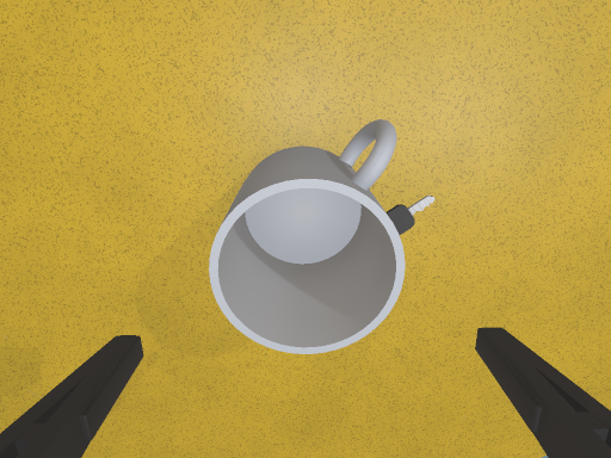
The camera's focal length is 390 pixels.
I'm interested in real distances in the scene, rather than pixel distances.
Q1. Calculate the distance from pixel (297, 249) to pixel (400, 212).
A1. 7.7 centimetres

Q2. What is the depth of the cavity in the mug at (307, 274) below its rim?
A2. 9.4 centimetres

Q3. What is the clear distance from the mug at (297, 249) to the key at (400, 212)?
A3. 1.2 centimetres

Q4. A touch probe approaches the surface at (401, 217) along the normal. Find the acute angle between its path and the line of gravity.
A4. 0°

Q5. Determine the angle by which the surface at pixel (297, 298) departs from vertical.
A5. 1°

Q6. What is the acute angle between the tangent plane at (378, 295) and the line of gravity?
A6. 0°

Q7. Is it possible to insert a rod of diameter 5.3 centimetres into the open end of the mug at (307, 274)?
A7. yep

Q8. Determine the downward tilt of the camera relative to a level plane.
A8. 69°

